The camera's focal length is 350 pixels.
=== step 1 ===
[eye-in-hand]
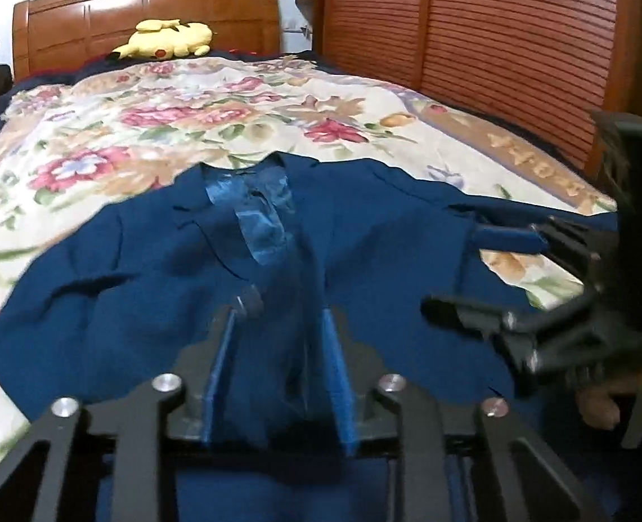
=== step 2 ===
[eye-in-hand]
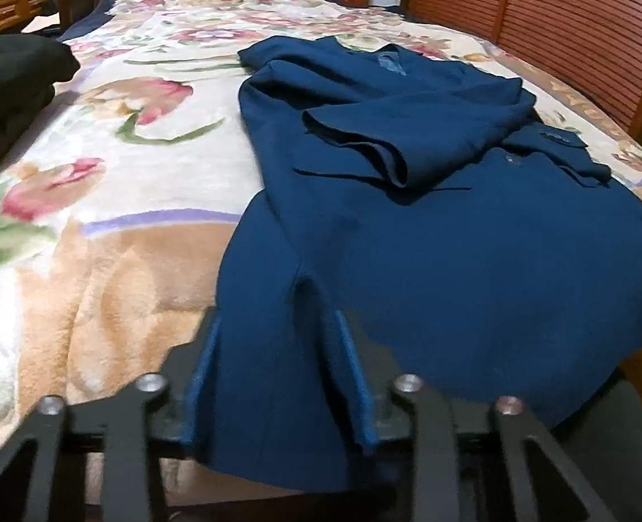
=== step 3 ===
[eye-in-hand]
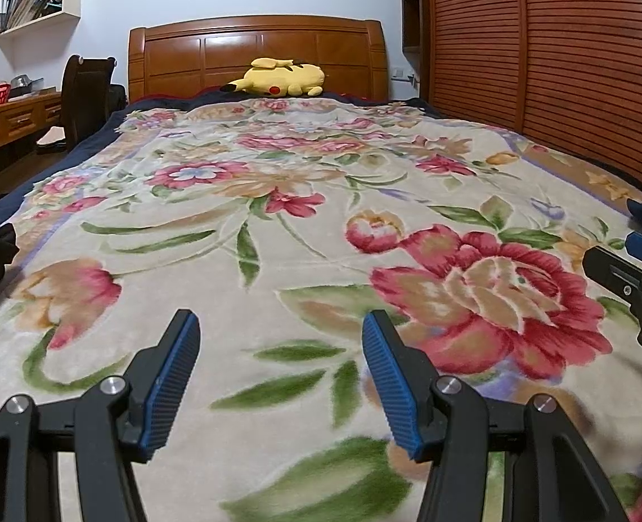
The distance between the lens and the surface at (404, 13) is 66.0 inches.
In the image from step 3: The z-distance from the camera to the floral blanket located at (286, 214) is 18.8 inches.
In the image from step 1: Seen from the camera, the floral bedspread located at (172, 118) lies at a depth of 29.7 inches.
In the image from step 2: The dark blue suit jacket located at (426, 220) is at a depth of 7.4 inches.
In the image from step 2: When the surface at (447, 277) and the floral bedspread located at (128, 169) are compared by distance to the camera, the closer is the surface at (447, 277).
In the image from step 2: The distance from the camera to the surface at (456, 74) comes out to 20.3 inches.
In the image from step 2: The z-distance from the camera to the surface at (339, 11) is 48.0 inches.
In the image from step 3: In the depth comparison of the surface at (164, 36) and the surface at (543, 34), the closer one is the surface at (543, 34).
